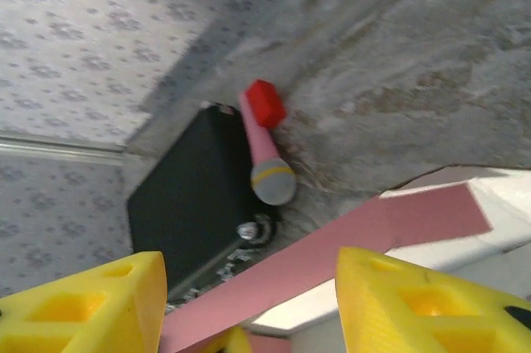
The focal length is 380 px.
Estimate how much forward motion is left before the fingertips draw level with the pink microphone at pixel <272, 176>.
30.3 cm
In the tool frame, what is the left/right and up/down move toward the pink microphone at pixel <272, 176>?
2.9 cm right, 17.1 cm down
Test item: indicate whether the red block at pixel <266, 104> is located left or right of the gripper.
right
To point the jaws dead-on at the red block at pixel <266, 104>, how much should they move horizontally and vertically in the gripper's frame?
2.6 cm right, 11.3 cm down
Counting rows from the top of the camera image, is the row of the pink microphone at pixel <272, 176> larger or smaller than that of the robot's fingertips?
smaller
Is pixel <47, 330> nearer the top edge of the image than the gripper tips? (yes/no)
no
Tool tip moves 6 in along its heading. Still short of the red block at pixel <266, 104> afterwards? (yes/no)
yes
